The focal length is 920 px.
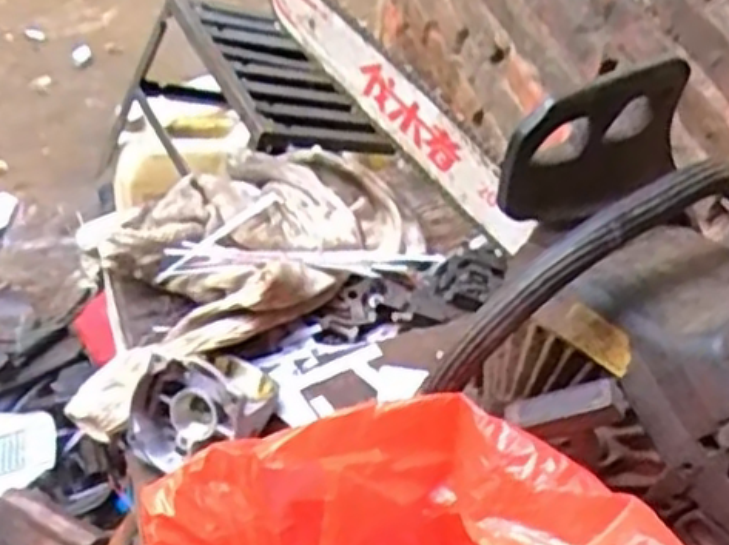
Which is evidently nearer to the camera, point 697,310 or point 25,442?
point 697,310

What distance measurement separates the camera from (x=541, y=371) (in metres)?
0.597

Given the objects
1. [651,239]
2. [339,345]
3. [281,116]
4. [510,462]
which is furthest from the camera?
[281,116]

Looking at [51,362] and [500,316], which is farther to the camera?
[51,362]

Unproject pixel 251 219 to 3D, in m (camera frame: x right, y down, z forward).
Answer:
(-0.097, -0.046, 0.796)

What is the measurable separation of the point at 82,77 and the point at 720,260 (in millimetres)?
2217

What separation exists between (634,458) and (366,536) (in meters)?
0.170

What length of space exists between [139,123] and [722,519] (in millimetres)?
1266

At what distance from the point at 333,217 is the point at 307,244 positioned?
36 mm

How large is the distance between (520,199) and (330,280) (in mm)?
223

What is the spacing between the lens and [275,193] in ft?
2.672

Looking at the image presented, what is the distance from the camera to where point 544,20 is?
120.9 centimetres

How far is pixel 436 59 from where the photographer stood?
1.522 m

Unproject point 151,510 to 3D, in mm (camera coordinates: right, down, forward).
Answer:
(-112, 126, 482)

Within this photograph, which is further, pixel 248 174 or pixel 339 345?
pixel 248 174

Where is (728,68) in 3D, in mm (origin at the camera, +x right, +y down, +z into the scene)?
(353, -198, 914)

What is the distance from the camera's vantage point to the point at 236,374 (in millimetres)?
715

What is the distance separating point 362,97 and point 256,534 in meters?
0.506

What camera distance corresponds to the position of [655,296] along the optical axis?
0.576 m

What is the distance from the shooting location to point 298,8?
93.3cm

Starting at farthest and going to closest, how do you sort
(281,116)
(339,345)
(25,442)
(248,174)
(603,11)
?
(25,442)
(281,116)
(603,11)
(248,174)
(339,345)

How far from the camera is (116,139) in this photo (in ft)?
5.261

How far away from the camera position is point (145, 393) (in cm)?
65.7
